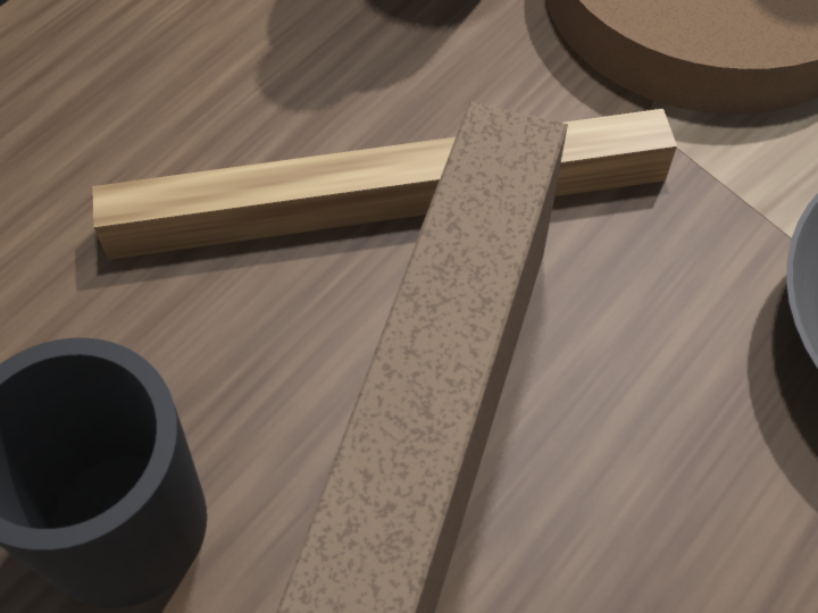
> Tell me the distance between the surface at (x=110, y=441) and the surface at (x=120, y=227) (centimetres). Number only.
7
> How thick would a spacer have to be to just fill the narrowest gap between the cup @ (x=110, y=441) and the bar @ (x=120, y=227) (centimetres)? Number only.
6
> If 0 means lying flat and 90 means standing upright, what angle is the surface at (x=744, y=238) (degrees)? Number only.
0
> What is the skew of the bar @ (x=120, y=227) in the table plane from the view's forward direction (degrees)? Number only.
81
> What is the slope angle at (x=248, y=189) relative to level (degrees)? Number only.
0
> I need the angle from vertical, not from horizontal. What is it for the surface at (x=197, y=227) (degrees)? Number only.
0
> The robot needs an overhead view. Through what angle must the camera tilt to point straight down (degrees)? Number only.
30
